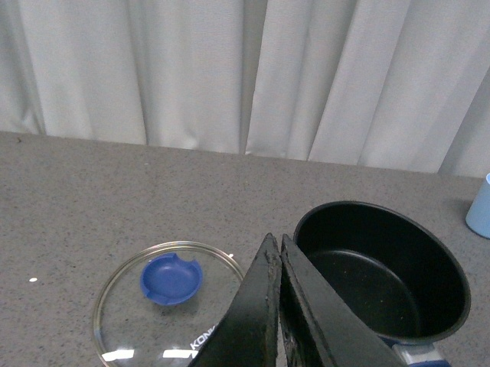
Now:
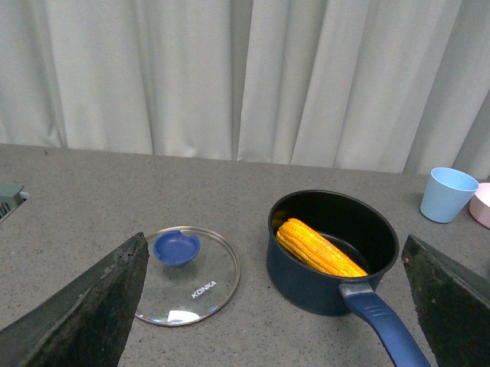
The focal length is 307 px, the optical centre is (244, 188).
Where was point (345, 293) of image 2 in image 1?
[405, 361]
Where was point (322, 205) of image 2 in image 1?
[357, 220]
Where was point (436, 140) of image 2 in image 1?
[482, 136]
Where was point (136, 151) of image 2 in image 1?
[127, 141]
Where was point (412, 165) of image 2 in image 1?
[448, 164]
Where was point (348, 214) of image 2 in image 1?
[390, 232]
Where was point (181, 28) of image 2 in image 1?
out of view
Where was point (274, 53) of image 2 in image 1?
[297, 23]
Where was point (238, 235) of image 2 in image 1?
[249, 252]
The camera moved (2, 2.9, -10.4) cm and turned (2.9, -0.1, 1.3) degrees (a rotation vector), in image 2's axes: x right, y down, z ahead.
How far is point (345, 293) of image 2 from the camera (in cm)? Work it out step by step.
Same point in image 1: (405, 361)
Lens distortion: small
Corrected for the turn = (405, 361) rotated by (-2.9, 0.1, -1.3) degrees = (415, 378)
Parallax in y = 378 − 293 = 85 px
Pixels from centre = 378 − 188 = 190 px
Depth = (focal length × move down − pixels from centre × move ahead) / parallax = (307 × 2.9 − 190 × (-10.4)) / 85 = (890.3 − (-1976)) / 85 = 2866.3 / 85 = 33.7 cm
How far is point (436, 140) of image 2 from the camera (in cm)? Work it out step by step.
Same point in image 1: (482, 136)
Lens distortion: small
Corrected for the turn = (482, 136) rotated by (-2.9, 0.1, -1.3) degrees = (480, 146)
Parallax in x = 480 − 436 = 44 px
Pixels from centre = 480 − 244 = 236 px
Depth = (focal length × move right − pixels from centre × move ahead) / parallax = (307 × 2 − 236 × (-10.4)) / 44 = (614 − (-2454.4)) / 44 = 3068.4 / 44 = 69.7 cm
